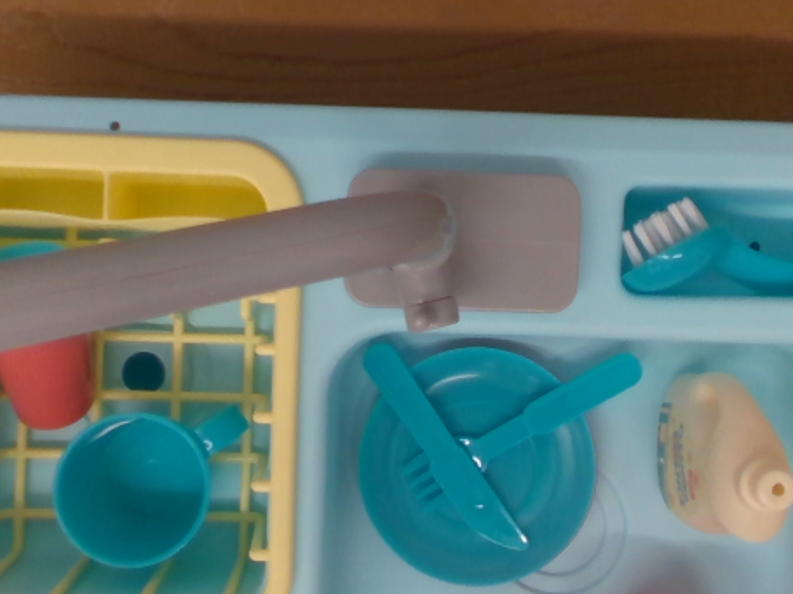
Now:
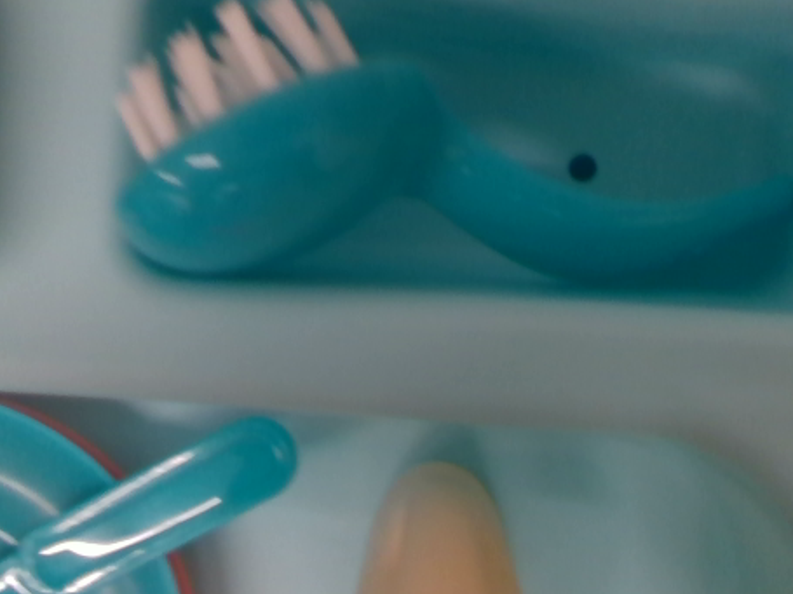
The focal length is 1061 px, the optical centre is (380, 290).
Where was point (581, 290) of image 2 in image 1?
[769, 295]
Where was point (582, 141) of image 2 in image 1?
[755, 237]
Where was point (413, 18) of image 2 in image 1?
[705, 198]
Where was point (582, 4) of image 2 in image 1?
[770, 194]
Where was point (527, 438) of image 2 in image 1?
[726, 362]
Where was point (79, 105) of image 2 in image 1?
[607, 237]
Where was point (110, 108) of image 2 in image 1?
[618, 238]
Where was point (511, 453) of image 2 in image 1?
[719, 369]
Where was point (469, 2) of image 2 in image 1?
[729, 194]
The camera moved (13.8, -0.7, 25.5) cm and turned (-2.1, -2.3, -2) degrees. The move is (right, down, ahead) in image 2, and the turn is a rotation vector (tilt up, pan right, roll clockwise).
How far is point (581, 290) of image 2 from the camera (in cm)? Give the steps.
Same point in image 1: (769, 295)
Lens distortion: small
With the camera's turn undone = (769, 295) rotated by (2.1, 2.3, 2) degrees = (818, 270)
Shift in x = 818 - 581 = 237 px
Pixels from centre = 818 - 380 = 438 px
Depth = (focal length * move right - pixels from centre * move ahead) / shift = (1061 * 13.8 - 438 * 25.5) / 237 = (14641.8 - 11169) / 237 = 3472.8 / 237 = 14.7 cm
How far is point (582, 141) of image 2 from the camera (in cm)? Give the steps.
Same point in image 1: (755, 237)
Lens distortion: small
With the camera's turn undone = (755, 237) rotated by (2.1, 2.3, 2) degrees = (807, 211)
Shift in x = 807 - 582 = 225 px
Pixels from centre = 807 - 380 = 427 px
Depth = (focal length * move right - pixels from centre * move ahead) / shift = (1061 * 13.8 - 427 * 25.5) / 225 = (14641.8 - 10888.5) / 225 = 3753.3 / 225 = 16.7 cm
